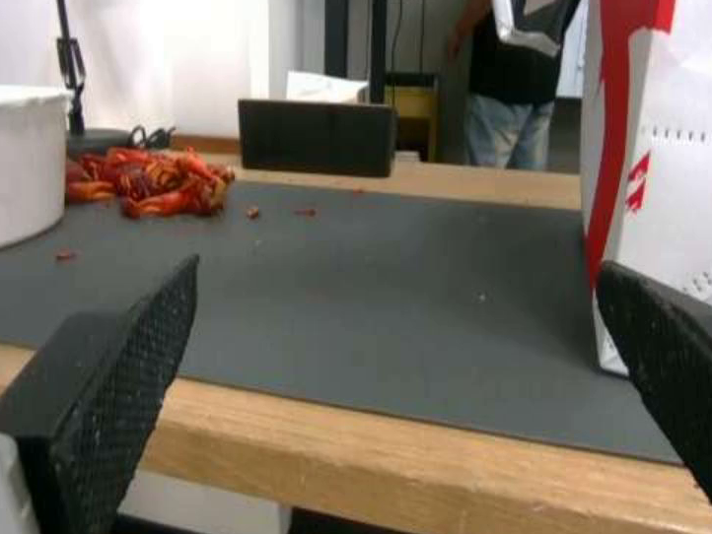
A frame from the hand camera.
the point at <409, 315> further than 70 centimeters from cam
nope

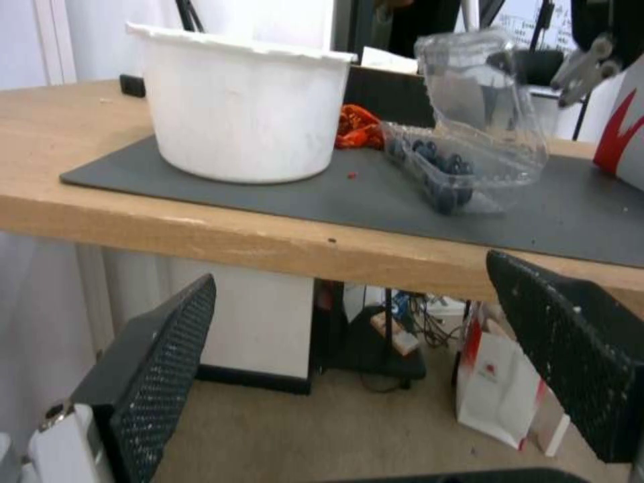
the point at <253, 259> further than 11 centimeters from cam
yep

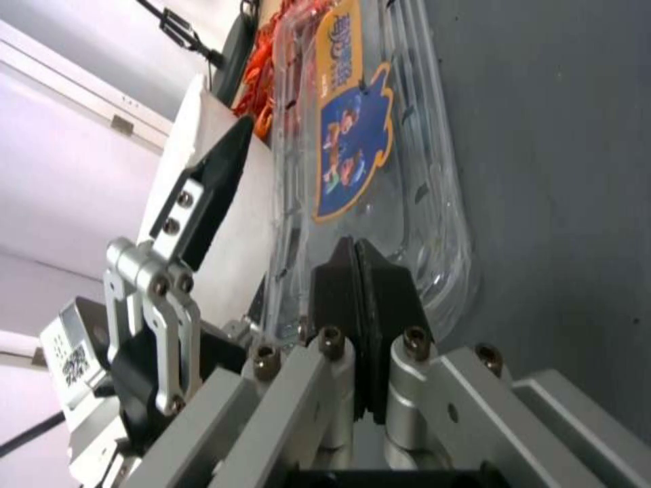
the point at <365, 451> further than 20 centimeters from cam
nope

